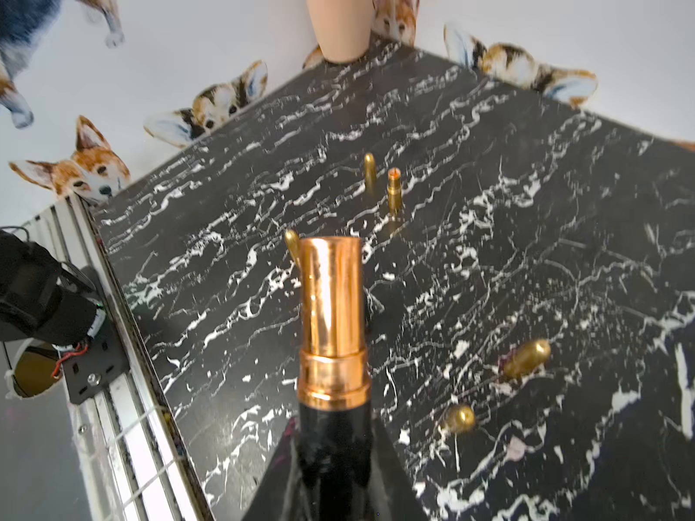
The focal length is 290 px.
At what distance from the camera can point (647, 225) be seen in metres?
0.36

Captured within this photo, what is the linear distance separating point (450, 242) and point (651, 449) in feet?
0.81

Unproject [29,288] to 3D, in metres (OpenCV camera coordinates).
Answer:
(-0.332, 0.027, 0.293)

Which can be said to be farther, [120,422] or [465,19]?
[465,19]

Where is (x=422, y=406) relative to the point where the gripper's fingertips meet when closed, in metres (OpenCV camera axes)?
(0.077, 0.085, 0.198)

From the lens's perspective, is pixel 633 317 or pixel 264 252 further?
pixel 264 252

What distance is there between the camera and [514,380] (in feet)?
0.96

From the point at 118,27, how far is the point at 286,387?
1.957 feet

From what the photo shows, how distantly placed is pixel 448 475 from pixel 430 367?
0.09 m

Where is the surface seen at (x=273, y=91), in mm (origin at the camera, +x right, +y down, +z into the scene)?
(-175, -367, 679)

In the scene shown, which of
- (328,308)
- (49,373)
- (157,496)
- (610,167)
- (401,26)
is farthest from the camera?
(401,26)

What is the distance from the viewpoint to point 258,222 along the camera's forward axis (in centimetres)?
44.9

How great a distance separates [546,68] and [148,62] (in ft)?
2.26

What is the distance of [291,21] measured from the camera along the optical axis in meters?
0.62

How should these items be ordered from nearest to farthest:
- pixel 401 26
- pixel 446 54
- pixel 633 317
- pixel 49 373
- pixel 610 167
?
pixel 633 317 < pixel 49 373 < pixel 610 167 < pixel 446 54 < pixel 401 26

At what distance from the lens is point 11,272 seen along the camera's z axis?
279mm

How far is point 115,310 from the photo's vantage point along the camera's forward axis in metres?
0.40

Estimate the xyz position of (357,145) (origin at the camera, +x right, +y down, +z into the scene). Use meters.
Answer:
(0.015, -0.185, 0.506)

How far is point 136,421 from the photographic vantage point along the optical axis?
322 mm

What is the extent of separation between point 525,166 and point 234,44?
57.9 cm

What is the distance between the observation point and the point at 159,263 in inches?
17.08

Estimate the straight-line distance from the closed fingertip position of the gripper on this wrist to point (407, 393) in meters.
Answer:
0.23

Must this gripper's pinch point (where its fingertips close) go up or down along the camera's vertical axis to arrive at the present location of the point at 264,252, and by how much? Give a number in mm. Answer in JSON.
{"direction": "up", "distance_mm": 62}

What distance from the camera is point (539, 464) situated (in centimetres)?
25.8

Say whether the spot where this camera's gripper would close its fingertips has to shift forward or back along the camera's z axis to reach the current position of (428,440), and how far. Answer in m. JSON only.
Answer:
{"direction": "forward", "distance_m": 0.182}

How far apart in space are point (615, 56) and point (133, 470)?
30.72 inches

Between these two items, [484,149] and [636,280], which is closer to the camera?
[636,280]
